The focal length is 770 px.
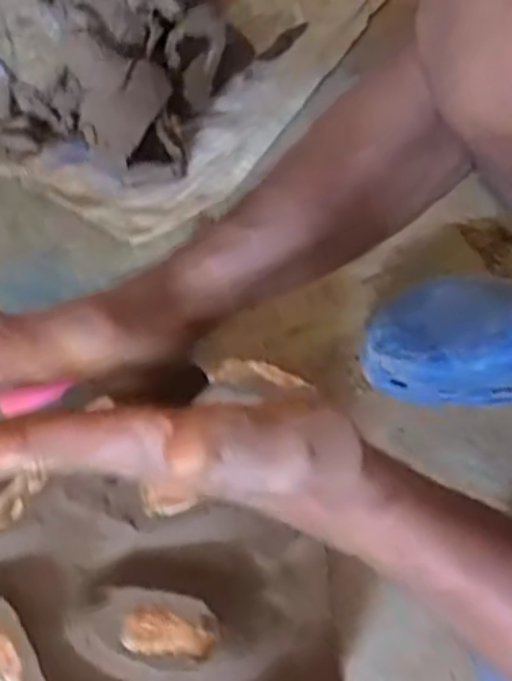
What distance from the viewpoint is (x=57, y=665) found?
1.583 feet

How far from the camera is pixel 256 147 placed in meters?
0.748

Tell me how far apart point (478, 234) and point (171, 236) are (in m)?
0.275

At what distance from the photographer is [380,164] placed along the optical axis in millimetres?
380

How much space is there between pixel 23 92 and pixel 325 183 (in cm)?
47.2

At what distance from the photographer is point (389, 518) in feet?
0.966

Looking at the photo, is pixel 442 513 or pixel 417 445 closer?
pixel 442 513

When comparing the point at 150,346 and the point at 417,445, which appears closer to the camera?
the point at 150,346

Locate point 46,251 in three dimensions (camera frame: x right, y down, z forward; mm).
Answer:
(-190, -81, 693)

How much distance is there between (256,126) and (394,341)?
29.4 centimetres

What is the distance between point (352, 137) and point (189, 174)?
1.222ft

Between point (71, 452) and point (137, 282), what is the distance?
0.094 m

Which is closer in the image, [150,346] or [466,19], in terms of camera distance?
[466,19]

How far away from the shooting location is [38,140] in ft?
2.369

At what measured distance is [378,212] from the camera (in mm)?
393

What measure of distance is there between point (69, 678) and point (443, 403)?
329mm

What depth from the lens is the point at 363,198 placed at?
0.382 metres

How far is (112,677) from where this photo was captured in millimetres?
479

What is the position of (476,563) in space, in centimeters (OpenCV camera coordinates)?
(8.2, 8.3, 29.3)

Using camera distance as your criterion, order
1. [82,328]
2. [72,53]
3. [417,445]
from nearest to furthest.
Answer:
1. [82,328]
2. [417,445]
3. [72,53]

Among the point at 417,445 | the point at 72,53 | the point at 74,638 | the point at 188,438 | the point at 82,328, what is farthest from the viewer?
the point at 72,53

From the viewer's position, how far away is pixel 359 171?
37.6 centimetres

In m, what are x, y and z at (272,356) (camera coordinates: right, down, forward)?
(0.014, 0.012, 0.645)
